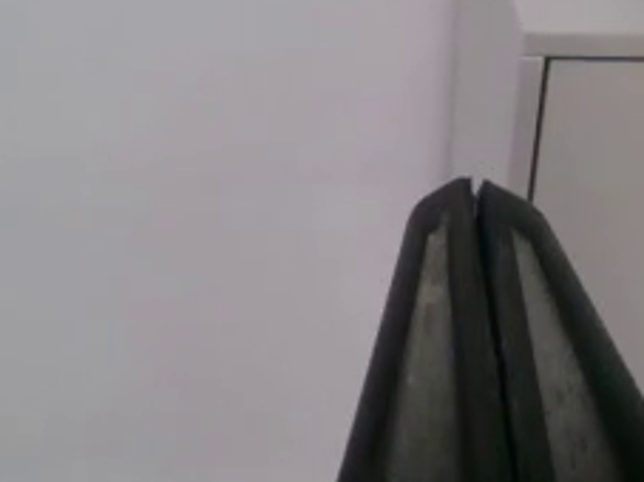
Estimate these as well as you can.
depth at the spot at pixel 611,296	31.7 centimetres
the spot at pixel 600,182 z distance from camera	28.6 centimetres
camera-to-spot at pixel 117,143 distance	54.4 centimetres
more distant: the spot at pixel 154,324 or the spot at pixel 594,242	the spot at pixel 154,324
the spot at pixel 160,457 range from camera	71.5 centimetres
